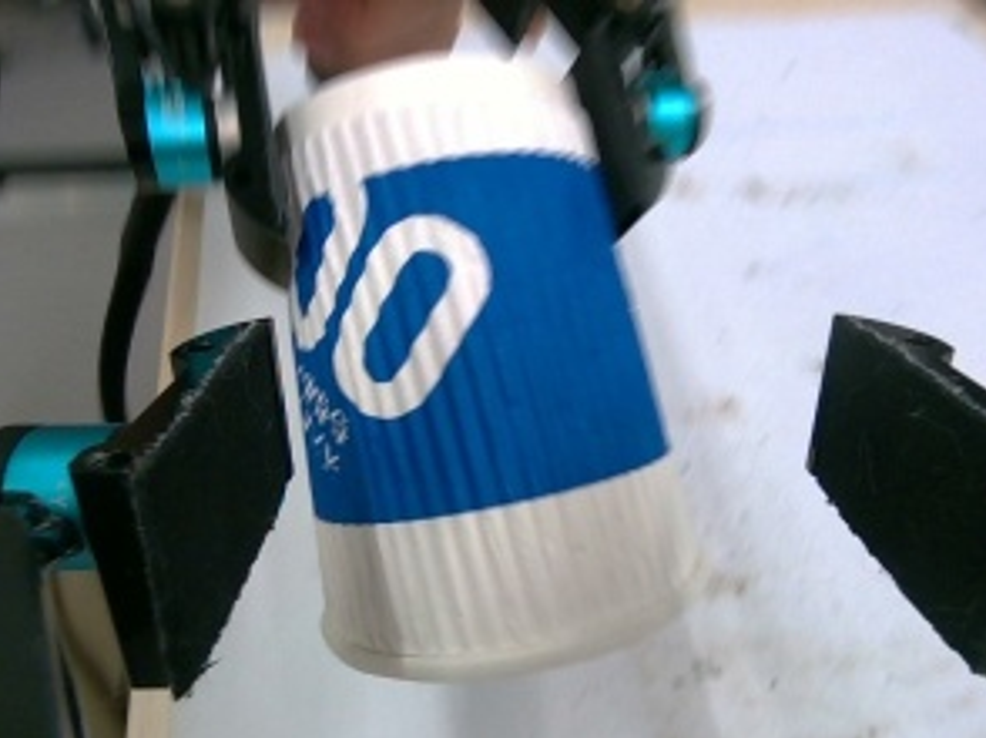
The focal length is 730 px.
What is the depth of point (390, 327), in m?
0.108
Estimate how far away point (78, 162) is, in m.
1.391
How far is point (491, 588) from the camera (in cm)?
11.2
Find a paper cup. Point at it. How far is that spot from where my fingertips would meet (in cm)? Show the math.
Where the fingertips would meet: at (550, 444), depth ≈ 11.2 cm
Paper cup: at (511, 545), depth ≈ 11.3 cm
Forward = object depth - fingertip depth = 11.3 - 11.2 = 0.1 cm
Right of the fingertips ≈ -0.6 cm
Down from the fingertips ≈ 1.6 cm
Distance = √(forward² + right² + down²) = √(0.1² + (-0.6)² + 1.6²) = 1.7 cm
